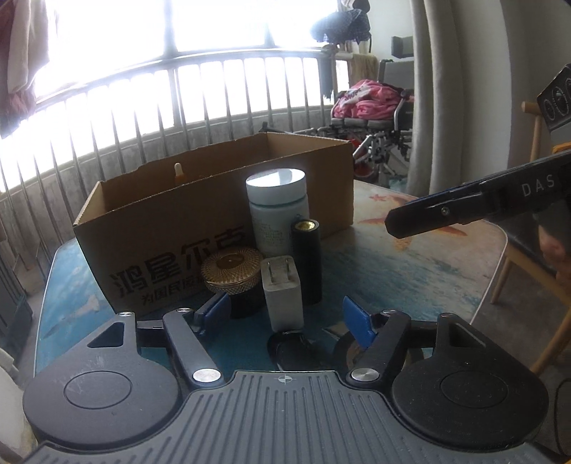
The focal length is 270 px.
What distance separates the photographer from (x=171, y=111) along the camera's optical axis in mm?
1361

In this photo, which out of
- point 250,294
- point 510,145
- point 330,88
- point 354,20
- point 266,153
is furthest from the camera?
point 330,88

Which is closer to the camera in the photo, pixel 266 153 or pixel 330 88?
pixel 266 153

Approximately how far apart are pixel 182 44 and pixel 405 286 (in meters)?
1.711

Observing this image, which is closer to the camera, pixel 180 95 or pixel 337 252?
pixel 337 252

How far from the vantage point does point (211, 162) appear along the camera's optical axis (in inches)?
16.54

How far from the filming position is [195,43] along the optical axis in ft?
4.019

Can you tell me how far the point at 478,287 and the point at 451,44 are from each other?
3.487ft

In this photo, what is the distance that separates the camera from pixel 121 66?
1091 mm

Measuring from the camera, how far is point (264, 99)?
1.570 meters

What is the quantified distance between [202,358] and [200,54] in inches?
65.66

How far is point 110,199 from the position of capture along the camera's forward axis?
346 millimetres

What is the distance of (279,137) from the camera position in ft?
1.348

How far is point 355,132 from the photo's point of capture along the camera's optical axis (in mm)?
1297

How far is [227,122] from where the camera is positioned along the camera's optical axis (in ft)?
5.047

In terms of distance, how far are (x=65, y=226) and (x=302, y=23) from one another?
2.155 metres

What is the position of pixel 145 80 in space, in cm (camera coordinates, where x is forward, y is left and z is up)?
(119.9, 86.9, 90.3)

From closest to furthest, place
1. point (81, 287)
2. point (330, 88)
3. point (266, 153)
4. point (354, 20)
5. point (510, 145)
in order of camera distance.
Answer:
1. point (81, 287)
2. point (266, 153)
3. point (510, 145)
4. point (354, 20)
5. point (330, 88)

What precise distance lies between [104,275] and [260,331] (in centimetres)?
15.1

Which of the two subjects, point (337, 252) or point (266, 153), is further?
point (266, 153)

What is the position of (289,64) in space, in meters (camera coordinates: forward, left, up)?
(1.525, 0.012, 1.140)

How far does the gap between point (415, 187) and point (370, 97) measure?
1.601 ft

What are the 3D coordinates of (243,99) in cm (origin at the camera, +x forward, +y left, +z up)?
(151.2, 30.4, 84.7)
